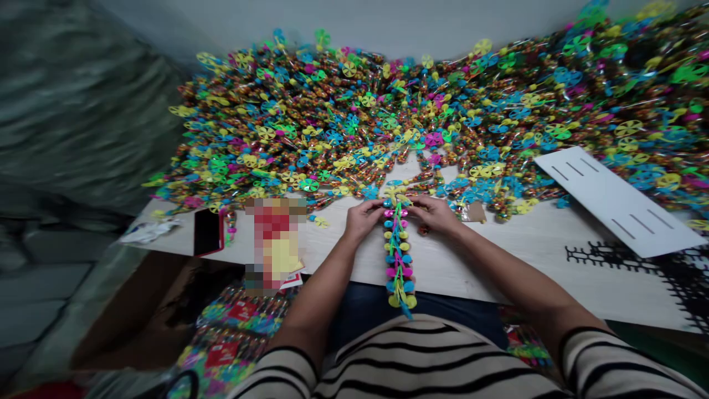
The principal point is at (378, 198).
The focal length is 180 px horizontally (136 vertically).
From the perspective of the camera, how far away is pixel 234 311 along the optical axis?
635 millimetres

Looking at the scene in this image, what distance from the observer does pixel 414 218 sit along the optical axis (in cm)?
41.4

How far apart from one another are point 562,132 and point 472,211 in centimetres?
32.8

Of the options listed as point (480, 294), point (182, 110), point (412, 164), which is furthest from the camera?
point (182, 110)

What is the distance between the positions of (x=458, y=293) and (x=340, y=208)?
35.3 centimetres

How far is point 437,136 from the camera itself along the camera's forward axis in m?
0.47

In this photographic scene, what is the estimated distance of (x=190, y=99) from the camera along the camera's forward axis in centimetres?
55.3

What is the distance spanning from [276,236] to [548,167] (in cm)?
73.9

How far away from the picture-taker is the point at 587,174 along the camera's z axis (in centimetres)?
39.1

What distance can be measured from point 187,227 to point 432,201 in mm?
682

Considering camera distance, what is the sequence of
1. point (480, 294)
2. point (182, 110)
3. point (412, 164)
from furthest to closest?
point (182, 110) → point (412, 164) → point (480, 294)

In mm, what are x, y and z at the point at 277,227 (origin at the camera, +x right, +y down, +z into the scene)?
(-291, 111, 508)

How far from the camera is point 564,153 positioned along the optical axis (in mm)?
417

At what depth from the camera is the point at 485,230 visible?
15.65 inches

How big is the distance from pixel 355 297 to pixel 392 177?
1.273 ft

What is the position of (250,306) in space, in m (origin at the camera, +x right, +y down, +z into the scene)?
(-0.460, 0.515, 0.632)

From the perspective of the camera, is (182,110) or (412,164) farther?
(182,110)

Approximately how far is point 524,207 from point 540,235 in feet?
0.27

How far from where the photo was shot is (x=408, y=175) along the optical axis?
18.28 inches

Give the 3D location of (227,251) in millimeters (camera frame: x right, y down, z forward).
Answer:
(-388, 183, 453)

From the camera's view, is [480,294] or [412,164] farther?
[412,164]

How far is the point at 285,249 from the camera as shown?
50.9cm
